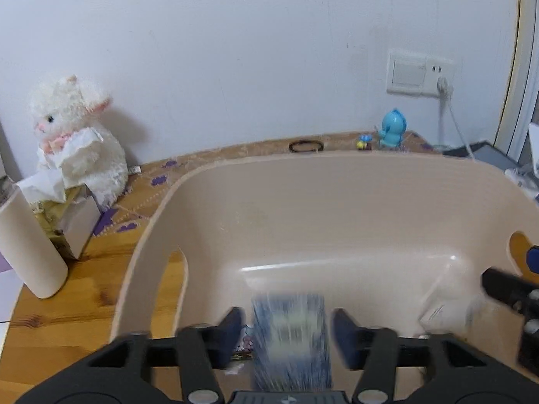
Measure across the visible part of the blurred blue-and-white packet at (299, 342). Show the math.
Physical span ≈ 3.7 cm
Edges: (252, 346), (328, 340)
Span in pixels = sqrt((328 - 252)^2 + (346 - 340)^2) = 76 px
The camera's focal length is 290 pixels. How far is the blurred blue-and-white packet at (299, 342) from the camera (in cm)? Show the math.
Distance = focal length * physical span / span in pixels = 290 * 3.7 / 76 = 14.1 cm
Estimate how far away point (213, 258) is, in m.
0.264
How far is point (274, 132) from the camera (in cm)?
51.9
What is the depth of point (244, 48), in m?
0.394
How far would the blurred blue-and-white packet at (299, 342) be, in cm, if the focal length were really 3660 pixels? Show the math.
Distance = focal length * physical span / span in pixels = 3660 * 3.7 / 76 = 178.2 cm
